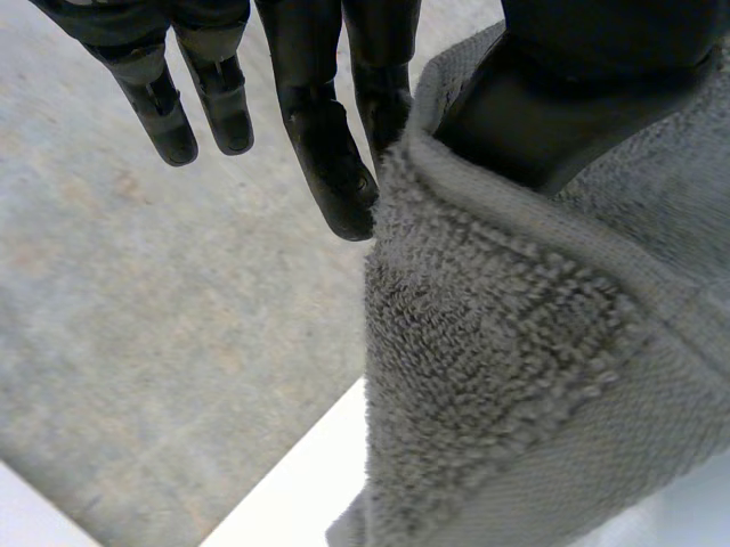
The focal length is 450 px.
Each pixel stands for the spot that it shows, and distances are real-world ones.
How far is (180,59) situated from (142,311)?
13.47 inches

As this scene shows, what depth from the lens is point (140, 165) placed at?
1.902ft

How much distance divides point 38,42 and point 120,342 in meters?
0.39

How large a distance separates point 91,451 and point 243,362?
0.21 metres

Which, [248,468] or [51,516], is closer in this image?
[51,516]

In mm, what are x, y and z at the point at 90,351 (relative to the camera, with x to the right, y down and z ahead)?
(-343, 93, 553)

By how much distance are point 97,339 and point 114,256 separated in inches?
4.13

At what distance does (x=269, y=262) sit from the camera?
62.6cm

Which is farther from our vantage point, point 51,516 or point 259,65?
point 259,65

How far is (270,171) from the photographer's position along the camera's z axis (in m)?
0.63

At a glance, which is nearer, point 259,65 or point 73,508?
point 73,508

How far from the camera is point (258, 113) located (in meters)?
0.63

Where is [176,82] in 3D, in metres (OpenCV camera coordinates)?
(-0.256, -0.263, 0.598)

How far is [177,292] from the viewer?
1.926ft

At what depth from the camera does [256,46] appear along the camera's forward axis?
0.64m

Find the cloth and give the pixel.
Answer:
(536, 377)

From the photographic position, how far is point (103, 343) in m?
0.56

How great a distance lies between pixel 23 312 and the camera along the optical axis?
53.2 centimetres
